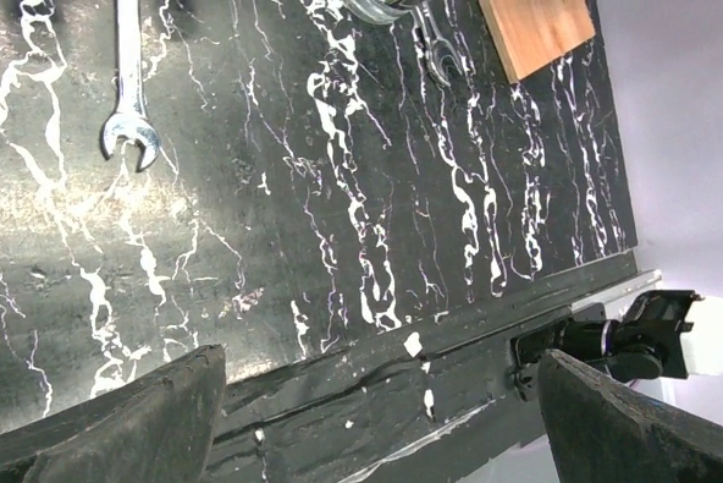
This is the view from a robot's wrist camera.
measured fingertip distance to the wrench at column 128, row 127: 0.262m
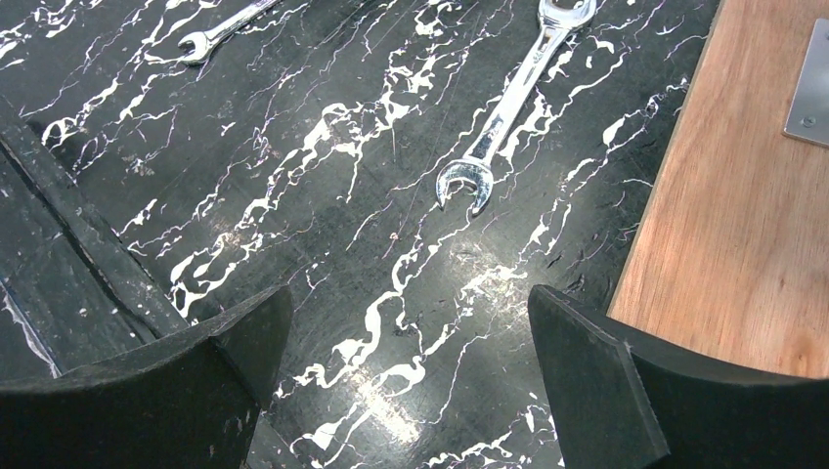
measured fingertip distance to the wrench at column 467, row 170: 0.195m
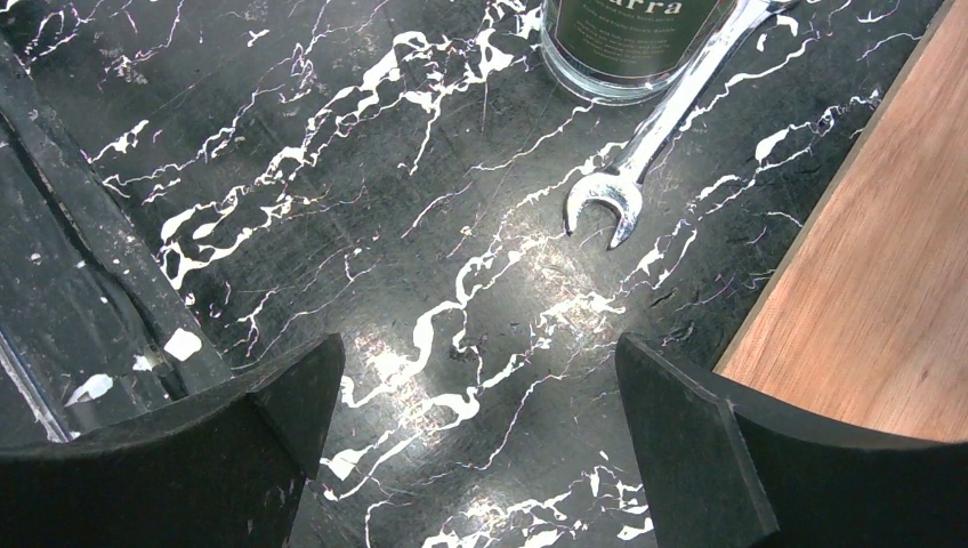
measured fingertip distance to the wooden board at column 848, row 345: 0.236m
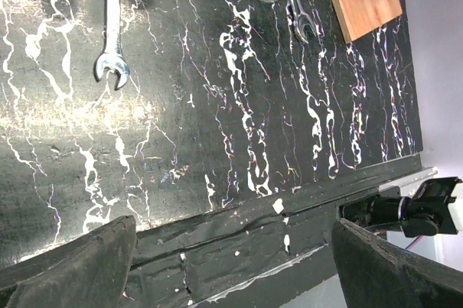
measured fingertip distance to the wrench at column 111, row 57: 0.259m
